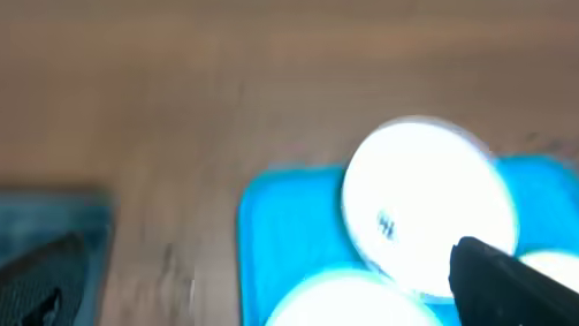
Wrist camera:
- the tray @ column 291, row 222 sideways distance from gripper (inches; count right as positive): +1.0
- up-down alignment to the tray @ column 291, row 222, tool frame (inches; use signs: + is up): -8.1
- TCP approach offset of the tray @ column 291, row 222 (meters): 0.244
